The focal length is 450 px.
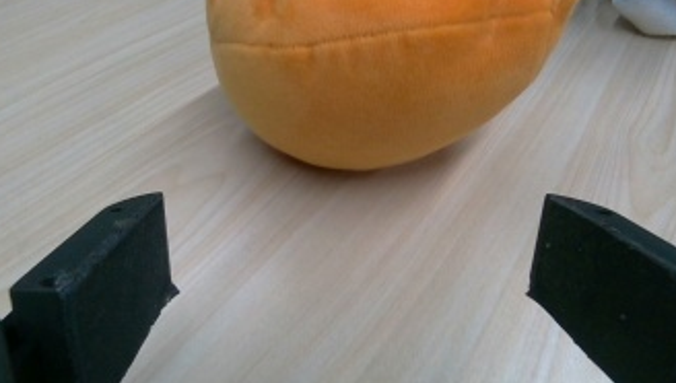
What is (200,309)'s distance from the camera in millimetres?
165

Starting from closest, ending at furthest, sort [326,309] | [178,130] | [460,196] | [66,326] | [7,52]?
[66,326] < [326,309] < [460,196] < [178,130] < [7,52]

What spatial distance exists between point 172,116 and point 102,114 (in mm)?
39

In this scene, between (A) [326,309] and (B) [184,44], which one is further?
(B) [184,44]

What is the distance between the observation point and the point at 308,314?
0.167 m

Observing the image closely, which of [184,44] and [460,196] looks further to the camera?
[184,44]

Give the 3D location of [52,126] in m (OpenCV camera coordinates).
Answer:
(-0.152, -0.035, 0.228)

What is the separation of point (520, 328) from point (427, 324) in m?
0.034

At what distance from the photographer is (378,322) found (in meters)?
0.166

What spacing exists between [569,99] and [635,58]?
0.076 meters

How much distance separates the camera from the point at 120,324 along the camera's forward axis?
73 millimetres

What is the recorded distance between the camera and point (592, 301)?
0.083 m

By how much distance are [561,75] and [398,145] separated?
168 mm

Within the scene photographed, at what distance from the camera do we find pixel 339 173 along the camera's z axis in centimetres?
21.6

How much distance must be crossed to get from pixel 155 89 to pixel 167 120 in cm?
3.1

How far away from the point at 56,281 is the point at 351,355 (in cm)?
11.5

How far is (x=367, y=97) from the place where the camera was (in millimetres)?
154

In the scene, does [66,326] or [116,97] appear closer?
[66,326]

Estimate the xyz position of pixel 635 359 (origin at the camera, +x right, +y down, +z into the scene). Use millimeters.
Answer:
(48, 27, 74)

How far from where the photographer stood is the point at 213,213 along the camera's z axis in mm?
196

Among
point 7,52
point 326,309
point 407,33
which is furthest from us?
point 7,52

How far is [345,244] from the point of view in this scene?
189 millimetres

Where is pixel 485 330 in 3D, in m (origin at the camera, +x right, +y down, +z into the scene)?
(0.054, 0.051, 0.167)
